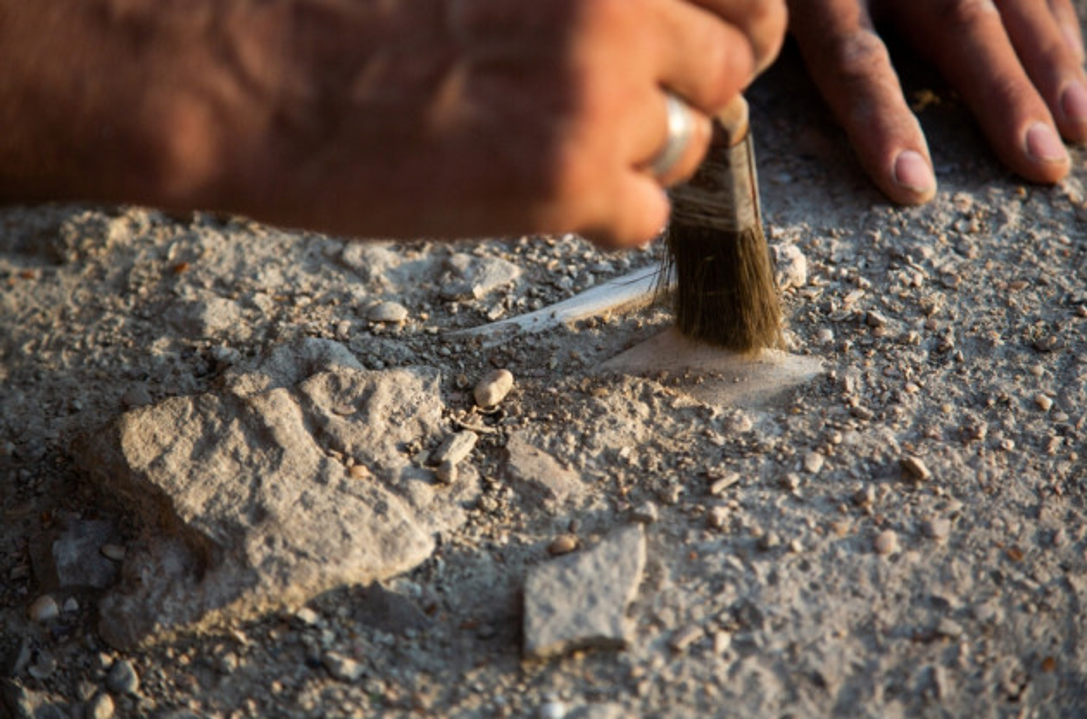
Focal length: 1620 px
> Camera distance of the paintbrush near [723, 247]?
45.3 cm.
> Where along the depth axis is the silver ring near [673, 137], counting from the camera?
38.1 cm.
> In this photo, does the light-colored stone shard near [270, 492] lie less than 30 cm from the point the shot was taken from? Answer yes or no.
No.
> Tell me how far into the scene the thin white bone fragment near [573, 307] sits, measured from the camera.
49.1 cm.
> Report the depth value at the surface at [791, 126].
58.1 cm.
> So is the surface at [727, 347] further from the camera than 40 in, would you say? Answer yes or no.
No.
